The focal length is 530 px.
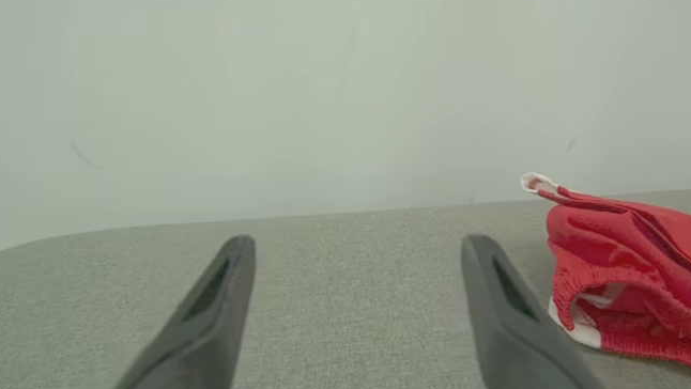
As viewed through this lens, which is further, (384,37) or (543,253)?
(384,37)

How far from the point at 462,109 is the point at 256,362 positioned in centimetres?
39.9

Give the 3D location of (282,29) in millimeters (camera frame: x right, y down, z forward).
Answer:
(-64, -168, 536)

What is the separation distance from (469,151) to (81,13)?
430 millimetres

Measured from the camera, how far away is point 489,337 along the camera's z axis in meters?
0.09

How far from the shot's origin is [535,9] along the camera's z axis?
0.55 meters

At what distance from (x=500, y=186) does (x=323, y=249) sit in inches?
12.27

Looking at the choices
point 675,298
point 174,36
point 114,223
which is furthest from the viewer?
point 114,223

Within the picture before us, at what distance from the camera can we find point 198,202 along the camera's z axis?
1.958ft

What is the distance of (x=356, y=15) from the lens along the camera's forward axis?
0.54m

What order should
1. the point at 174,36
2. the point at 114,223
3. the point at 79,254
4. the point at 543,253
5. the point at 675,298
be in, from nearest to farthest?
the point at 675,298 < the point at 543,253 < the point at 79,254 < the point at 174,36 < the point at 114,223

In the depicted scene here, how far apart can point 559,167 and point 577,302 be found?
0.39 meters

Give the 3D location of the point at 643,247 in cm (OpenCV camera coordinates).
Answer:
(14.9, 2.7, 25.9)

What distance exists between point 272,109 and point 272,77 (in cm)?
3.4

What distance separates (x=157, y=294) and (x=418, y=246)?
0.590 feet

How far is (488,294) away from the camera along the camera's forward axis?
89 mm

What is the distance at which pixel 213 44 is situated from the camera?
53.7 centimetres

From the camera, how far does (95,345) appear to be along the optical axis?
29.7cm

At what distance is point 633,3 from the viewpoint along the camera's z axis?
0.55 meters

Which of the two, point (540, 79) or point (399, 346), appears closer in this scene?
point (399, 346)

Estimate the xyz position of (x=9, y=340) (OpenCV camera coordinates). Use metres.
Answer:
(-0.203, 0.088, 0.312)

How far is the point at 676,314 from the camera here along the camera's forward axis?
24.3 centimetres

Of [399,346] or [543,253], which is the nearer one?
[399,346]
